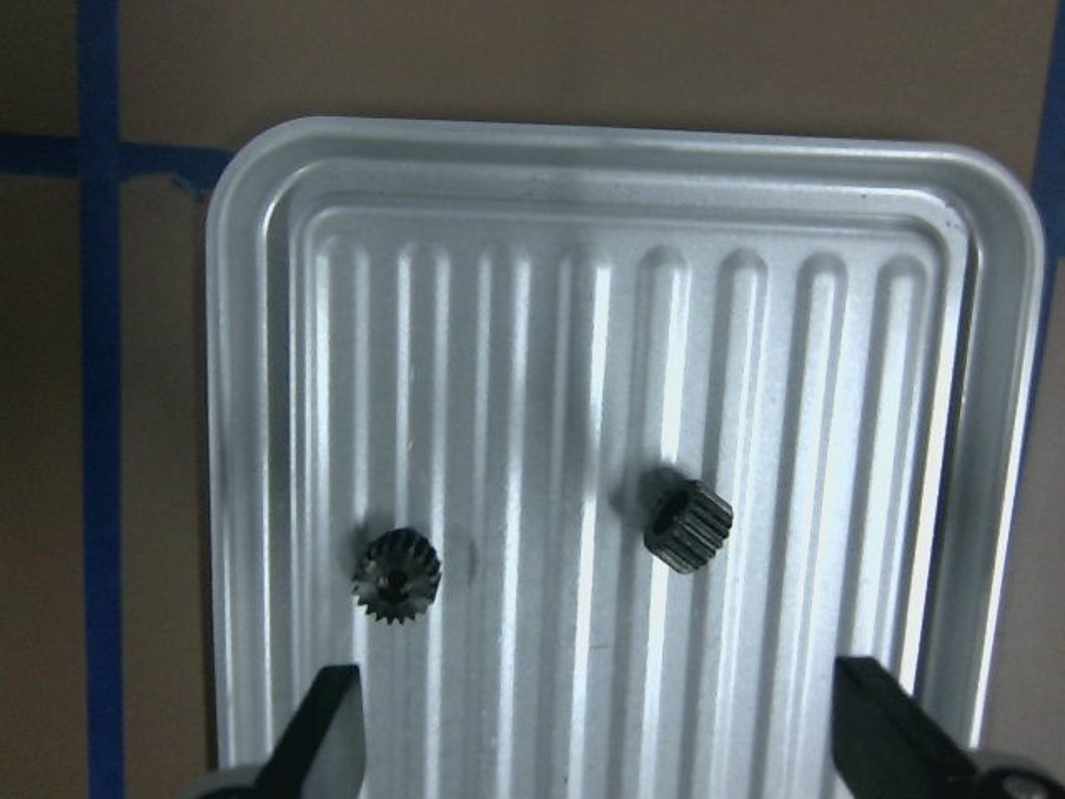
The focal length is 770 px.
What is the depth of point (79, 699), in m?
0.213
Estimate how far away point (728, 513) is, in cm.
19.1
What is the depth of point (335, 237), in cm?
19.3
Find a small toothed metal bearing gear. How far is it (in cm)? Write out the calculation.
Position in the image: (686, 533)
Endpoints: (662, 558), (713, 494)
Apparent size = √((713 − 662)² + (558 − 494)²) = 82 px
Actual size ≈ 2.0 cm
Depth = focal length × actual size ÷ apparent size = 770 × 2.0 ÷ 82 = 18.8 cm
